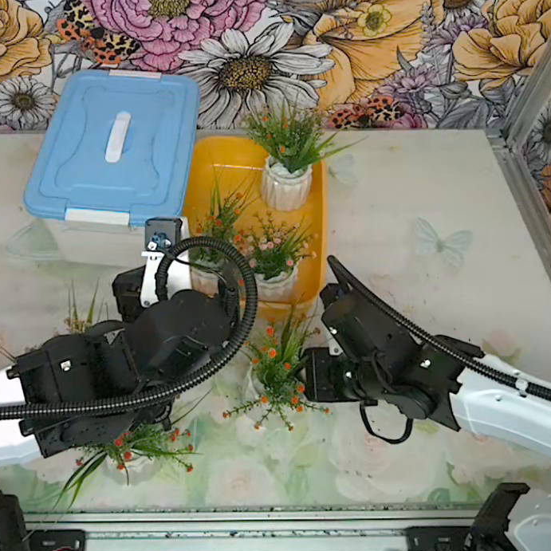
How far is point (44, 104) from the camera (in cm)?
123.2
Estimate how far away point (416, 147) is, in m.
1.24
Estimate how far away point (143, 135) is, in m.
0.99
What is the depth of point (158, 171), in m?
0.94
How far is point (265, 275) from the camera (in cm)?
94.5
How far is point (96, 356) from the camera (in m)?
0.52
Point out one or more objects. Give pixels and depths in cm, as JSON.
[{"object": "blue lid storage box", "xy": [116, 149], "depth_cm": 96.8}]
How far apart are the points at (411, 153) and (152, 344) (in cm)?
90.9
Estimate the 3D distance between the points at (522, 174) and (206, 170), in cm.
65.6
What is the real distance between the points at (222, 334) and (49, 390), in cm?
14.3
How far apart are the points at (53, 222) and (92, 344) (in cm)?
43.6
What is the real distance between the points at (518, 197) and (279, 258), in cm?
57.1
